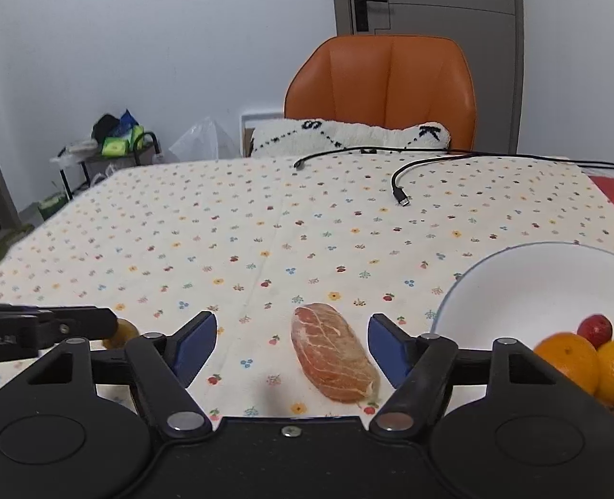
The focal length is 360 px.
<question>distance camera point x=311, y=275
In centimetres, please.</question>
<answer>26.2 centimetres</answer>
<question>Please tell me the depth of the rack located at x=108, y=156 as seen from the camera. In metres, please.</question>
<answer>1.581 metres</answer>
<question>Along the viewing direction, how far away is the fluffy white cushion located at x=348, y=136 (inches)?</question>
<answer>29.8 inches</answer>
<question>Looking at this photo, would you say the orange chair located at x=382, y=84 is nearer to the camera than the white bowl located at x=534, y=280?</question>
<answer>no</answer>
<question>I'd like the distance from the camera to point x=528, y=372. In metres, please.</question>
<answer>0.073 metres</answer>
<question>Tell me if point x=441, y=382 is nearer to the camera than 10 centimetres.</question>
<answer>yes</answer>
